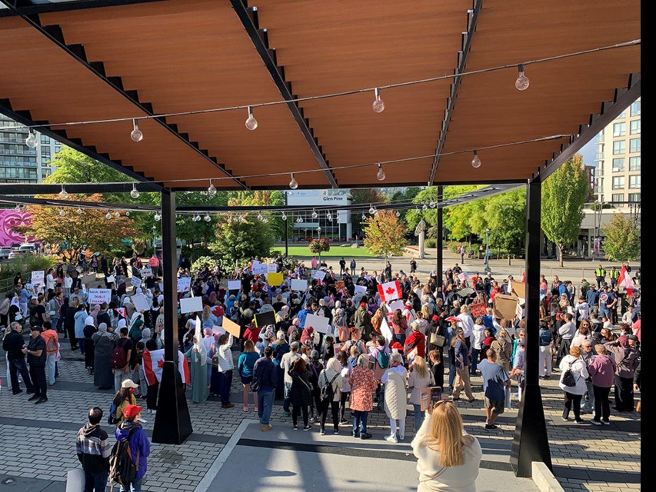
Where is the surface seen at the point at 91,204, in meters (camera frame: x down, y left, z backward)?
(-0.92, 5.18, -10.73)

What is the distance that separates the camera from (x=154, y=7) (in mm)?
3101

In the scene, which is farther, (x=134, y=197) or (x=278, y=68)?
(x=134, y=197)

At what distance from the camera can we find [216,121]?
18.0 ft

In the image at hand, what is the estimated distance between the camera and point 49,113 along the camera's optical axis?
16.7 feet

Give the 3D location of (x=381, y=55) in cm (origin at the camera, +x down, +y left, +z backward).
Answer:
(-146, -41, -382)

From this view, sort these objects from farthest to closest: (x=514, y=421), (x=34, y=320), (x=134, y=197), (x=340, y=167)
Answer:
(x=34, y=320), (x=514, y=421), (x=134, y=197), (x=340, y=167)

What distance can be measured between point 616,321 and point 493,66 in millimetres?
17228

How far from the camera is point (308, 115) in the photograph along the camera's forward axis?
205 inches

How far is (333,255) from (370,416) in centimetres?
5008

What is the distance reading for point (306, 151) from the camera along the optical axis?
6.41m

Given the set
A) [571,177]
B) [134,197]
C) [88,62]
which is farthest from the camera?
[571,177]

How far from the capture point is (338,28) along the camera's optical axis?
11.3ft

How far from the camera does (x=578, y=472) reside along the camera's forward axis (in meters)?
7.44

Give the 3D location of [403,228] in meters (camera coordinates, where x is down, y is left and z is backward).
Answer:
(-1.40, -6.09, -40.39)

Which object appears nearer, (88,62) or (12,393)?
(88,62)

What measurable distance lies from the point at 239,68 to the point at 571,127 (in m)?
3.72

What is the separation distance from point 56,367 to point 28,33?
1074cm

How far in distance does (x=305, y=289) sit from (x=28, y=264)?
19132 millimetres

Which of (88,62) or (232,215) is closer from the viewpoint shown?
(88,62)

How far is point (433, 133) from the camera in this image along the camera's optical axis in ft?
19.0

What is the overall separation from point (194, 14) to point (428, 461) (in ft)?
12.3

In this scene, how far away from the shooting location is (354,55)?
12.6 ft
